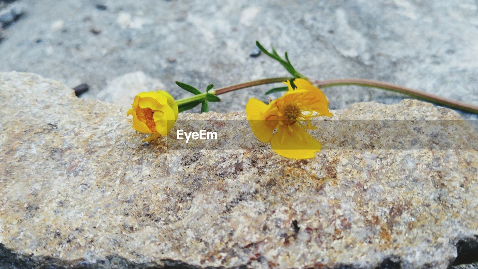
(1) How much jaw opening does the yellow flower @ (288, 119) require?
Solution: 2.2 cm.
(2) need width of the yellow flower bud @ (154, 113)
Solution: 1.4 cm.
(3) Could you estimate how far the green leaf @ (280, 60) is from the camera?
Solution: 21.3 cm.
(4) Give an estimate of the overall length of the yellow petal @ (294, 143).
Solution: 1.4 cm.
